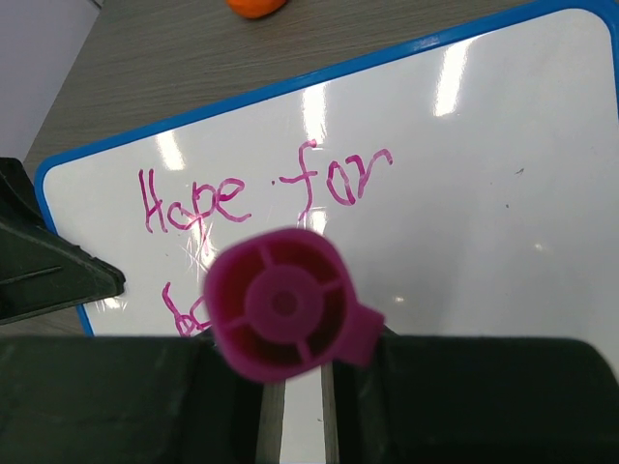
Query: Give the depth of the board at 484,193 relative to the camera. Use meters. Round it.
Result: 0.16 meters
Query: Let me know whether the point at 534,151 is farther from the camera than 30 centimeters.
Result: No
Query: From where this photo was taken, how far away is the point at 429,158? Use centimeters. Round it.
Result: 17 centimeters
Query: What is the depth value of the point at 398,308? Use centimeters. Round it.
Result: 18 centimeters
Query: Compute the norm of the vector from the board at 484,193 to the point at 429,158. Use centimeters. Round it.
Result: 3 centimeters
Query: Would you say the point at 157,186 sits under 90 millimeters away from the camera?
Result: No
